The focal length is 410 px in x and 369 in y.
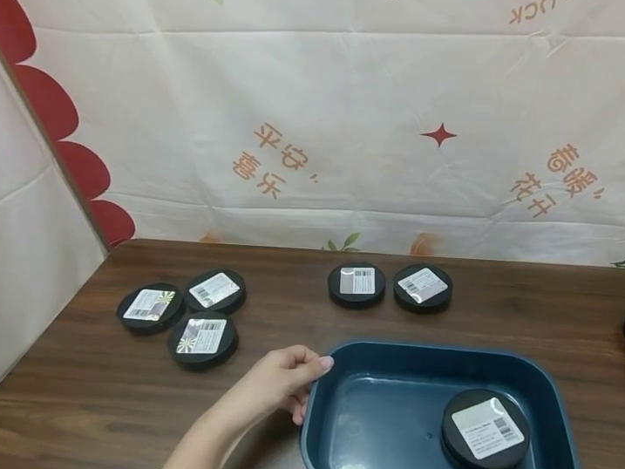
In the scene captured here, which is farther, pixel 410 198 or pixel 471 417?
pixel 410 198

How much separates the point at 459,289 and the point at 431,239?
94 millimetres

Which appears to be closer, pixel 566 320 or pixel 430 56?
pixel 430 56

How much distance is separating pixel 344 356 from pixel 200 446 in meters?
0.220

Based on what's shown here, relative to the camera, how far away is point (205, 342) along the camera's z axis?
526mm

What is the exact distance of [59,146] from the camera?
0.605 metres

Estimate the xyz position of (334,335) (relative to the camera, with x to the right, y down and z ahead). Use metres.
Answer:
(0.029, 0.147, 0.542)

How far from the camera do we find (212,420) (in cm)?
36.1

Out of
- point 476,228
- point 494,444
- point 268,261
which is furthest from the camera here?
point 268,261

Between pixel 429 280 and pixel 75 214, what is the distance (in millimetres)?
508

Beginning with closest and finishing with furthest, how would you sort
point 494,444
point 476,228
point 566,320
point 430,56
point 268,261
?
1. point 494,444
2. point 430,56
3. point 566,320
4. point 476,228
5. point 268,261

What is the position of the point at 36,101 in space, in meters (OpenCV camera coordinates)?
(-0.341, -0.184, 0.565)

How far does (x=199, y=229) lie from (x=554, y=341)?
550 millimetres

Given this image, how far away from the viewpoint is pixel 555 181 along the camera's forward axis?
512 mm

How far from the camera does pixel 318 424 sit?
1.452 ft

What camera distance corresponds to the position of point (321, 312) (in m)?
0.573

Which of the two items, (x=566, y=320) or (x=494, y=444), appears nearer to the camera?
(x=494, y=444)

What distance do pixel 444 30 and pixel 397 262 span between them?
1.123 ft

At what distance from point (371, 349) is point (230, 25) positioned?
0.446 metres

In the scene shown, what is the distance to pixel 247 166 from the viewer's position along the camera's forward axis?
0.579 metres

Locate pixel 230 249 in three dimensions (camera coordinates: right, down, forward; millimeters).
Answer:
(-129, 28, 687)

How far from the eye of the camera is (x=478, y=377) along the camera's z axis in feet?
1.537

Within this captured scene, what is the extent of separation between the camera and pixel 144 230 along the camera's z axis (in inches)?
28.40
